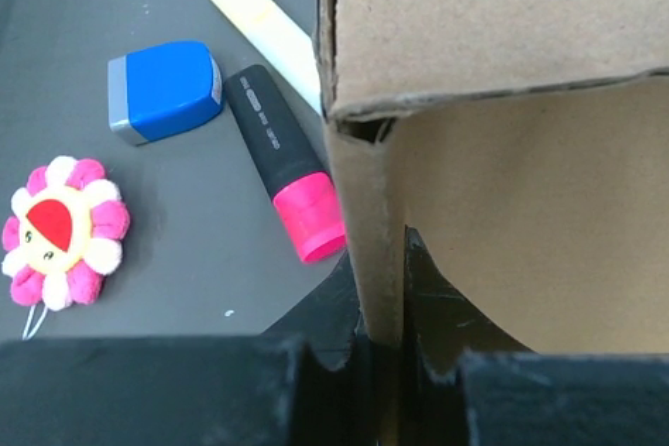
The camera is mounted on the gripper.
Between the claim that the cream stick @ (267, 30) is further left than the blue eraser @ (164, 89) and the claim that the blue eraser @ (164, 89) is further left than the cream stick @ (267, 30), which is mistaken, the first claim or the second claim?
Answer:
The first claim.
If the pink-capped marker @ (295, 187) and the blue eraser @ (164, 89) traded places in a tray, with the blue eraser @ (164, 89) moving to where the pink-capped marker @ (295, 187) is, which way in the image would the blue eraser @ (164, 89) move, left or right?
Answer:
Right.
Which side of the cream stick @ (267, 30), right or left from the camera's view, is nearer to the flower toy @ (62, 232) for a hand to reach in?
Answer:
Left.
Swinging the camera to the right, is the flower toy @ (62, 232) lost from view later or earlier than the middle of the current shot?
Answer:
Earlier.
